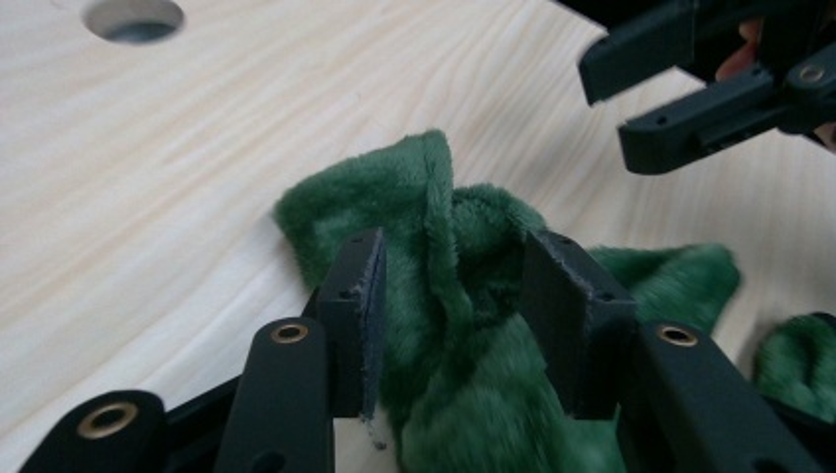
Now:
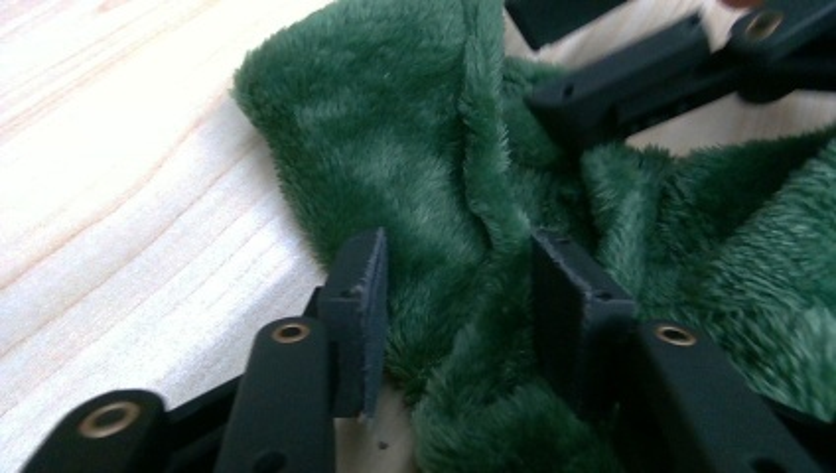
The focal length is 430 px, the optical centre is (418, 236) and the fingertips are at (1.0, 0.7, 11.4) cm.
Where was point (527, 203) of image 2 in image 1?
[468, 291]
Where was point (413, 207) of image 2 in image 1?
[394, 289]
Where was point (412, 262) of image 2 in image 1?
[396, 325]
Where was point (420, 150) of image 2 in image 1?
[398, 252]
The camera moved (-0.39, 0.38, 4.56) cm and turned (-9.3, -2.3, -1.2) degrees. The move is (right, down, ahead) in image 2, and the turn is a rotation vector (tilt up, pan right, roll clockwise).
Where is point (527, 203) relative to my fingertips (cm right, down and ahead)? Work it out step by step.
Same point in image 1: (468, 291)
Lens distortion: small
With the camera's turn undone = (468, 291) rotated by (9.3, 2.3, 1.2) degrees = (485, 222)
Disparity in x = 485 - 527 = -42 px
Pixels from centre = 485 - 418 = 67 px
Depth = (focal length * move right - pixels from centre * move ahead) / disparity = (430 * (-0.39) - 67 * 4.56) / (-42) = (-167.7 - 305.52) / (-42) = -473.22 / (-42) = 11.3 cm
Right of the camera = (x - centre x) * depth / focal length = (527 - 418) * 11.3 / 430 = 2.9 cm
Down from the camera = (y - centre y) * depth / focal length = (203 - 236) * 11.3 / 430 = -0.9 cm
From the fingertips = (right, down, depth) - fingertips = (2.9, -0.9, 11.3) - (1.0, 0.7, 11.4) = (1.9, -1.6, -0.1) cm
Between the fingers? maybe
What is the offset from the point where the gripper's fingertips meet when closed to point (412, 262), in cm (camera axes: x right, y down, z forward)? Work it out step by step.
Same point in image 1: (396, 325)
Lens distortion: small
With the camera's turn undone = (396, 325) rotated by (9.3, 2.3, 1.2) degrees = (412, 254)
Disparity in y = 254 - 262 = -8 px, too small to triangulate
Estimated depth ≈ 9.6 cm
Right of the camera = (x - centre x) * depth / focal length = (412 - 418) * 9.6 / 430 = -0.1 cm
Down from the camera = (y - centre y) * depth / focal length = (262 - 236) * 9.6 / 430 = 0.6 cm
From the fingertips = (right, down, depth) - fingertips = (-0.1, 0.6, 9.6) - (1.0, 0.7, 11.4) = (-1.1, -0.1, -1.8) cm
Between the fingers? yes
